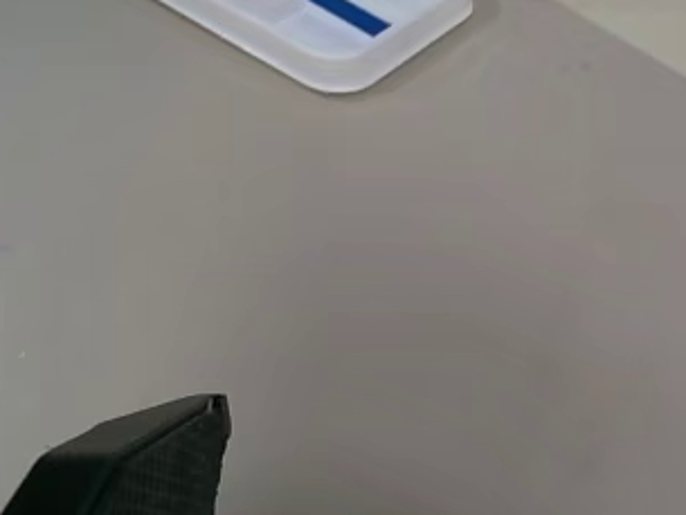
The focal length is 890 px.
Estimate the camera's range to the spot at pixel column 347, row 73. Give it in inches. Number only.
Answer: 12.8
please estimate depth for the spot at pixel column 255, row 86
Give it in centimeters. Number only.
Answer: 33.6
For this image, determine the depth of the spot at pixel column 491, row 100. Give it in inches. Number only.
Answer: 12.6
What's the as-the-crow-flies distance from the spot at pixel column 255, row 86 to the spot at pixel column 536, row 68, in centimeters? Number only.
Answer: 10.4
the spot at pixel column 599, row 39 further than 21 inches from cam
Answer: nope
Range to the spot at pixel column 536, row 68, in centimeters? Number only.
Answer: 33.2
